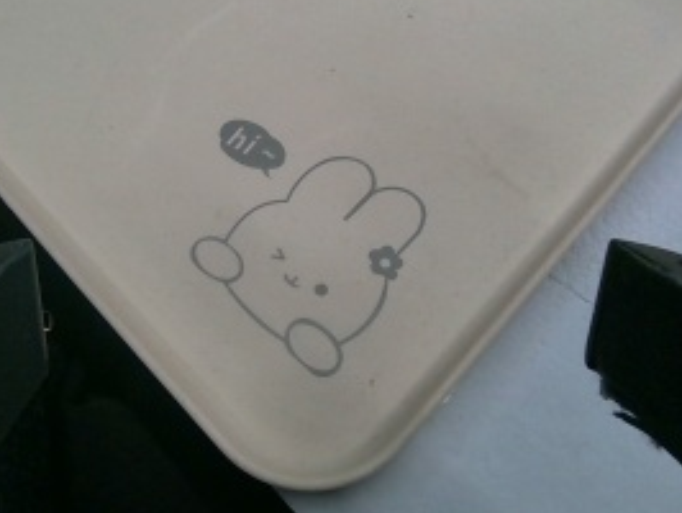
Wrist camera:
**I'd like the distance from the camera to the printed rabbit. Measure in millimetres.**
195 mm.

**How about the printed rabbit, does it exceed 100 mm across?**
nope

